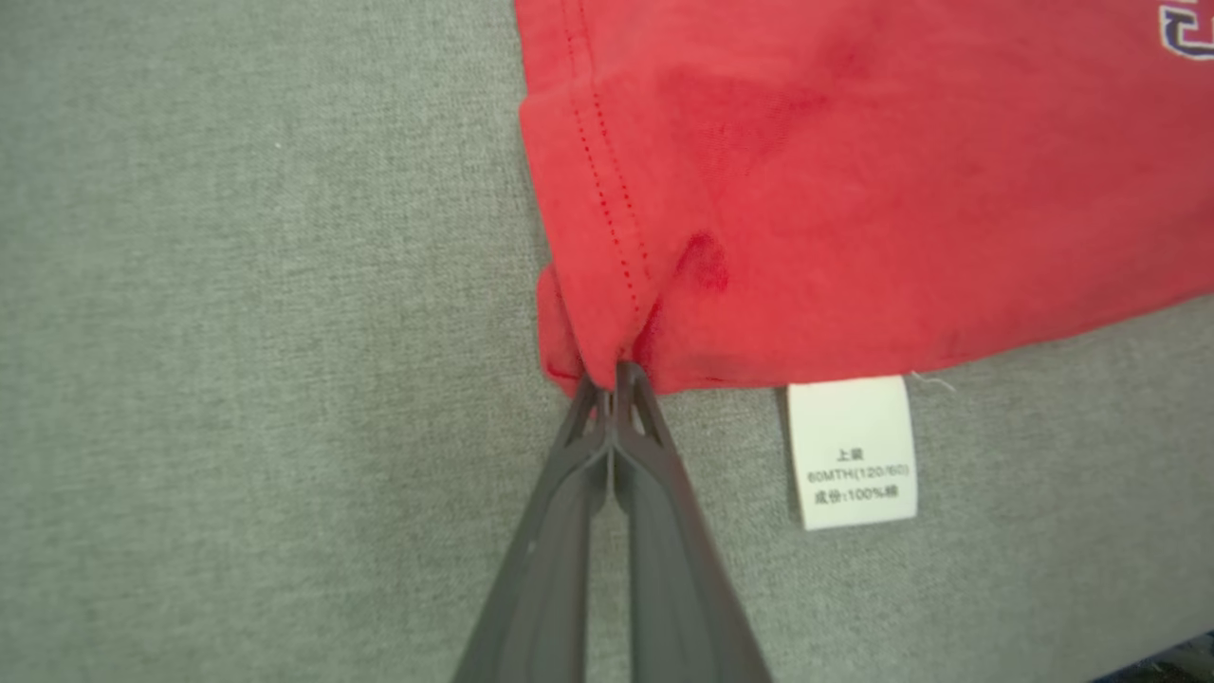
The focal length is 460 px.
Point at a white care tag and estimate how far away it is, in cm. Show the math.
Position in the image: (849, 415)
Opposite edges: (846, 380), (860, 524)
Apparent size = √((860 - 846)² + (524 - 380)²) = 145 px
Physical size ≈ 3.1 cm
Depth = focal length · physical size / apparent size = 460 · 3.1 / 145 = 9.8 cm
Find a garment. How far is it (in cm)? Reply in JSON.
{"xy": [874, 186], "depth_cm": 11.3}
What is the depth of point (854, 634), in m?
0.10
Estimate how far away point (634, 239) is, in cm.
9.2
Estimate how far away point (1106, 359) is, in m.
0.11
